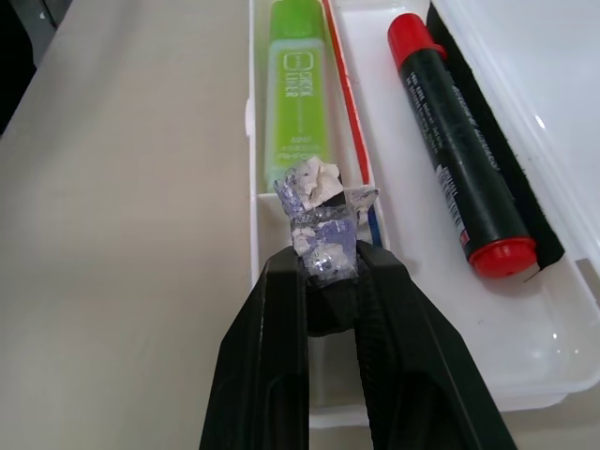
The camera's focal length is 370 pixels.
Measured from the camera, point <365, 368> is 8 cm away.
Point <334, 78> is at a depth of 16 cm.
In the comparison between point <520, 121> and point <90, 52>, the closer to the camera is point <520, 121>.
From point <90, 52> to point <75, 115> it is 5 cm.
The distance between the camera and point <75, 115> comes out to 18 cm.
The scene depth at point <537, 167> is 12 cm.
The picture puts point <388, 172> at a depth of 14 cm.
